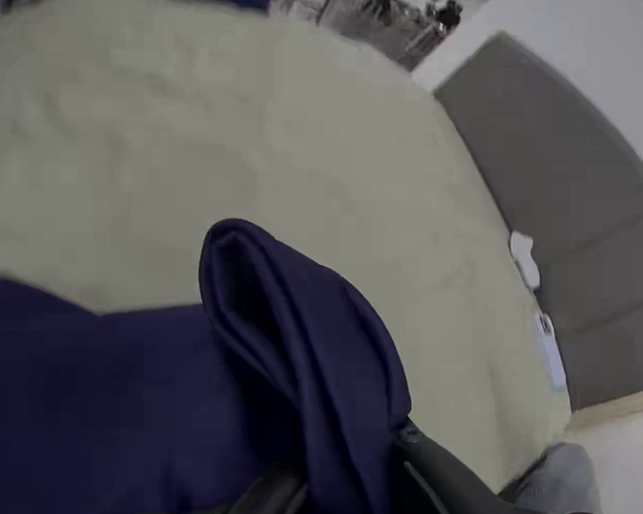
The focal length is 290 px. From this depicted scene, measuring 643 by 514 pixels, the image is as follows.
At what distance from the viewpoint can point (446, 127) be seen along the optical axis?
69.1 cm

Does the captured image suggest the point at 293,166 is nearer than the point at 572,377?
Yes

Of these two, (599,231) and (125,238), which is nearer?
(125,238)

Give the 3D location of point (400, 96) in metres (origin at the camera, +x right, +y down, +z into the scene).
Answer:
(0.166, -0.379, 0.603)

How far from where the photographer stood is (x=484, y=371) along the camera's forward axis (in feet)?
0.889

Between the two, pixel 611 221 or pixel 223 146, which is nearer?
pixel 223 146

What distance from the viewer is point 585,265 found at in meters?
0.407

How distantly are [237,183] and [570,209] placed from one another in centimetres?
61.3

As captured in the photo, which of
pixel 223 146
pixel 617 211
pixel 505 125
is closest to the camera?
pixel 223 146

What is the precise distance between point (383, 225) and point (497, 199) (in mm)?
483

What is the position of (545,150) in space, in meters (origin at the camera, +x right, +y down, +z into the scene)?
(0.494, -0.269, 0.512)

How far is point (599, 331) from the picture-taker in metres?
0.357

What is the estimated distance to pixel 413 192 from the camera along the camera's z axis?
1.227 ft

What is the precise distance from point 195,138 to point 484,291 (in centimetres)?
38.3

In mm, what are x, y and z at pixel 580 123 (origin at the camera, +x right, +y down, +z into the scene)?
(546, -330, 433)

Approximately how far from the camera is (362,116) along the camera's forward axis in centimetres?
41.9

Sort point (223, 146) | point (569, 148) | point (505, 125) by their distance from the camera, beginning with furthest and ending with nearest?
point (505, 125) > point (569, 148) > point (223, 146)

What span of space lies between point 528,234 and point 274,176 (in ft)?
1.842

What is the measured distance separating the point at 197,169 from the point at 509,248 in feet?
1.750

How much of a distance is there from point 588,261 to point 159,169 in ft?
2.187

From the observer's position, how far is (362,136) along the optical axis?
384 millimetres

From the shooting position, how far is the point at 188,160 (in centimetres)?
21.9

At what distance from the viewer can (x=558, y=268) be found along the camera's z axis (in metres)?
0.459
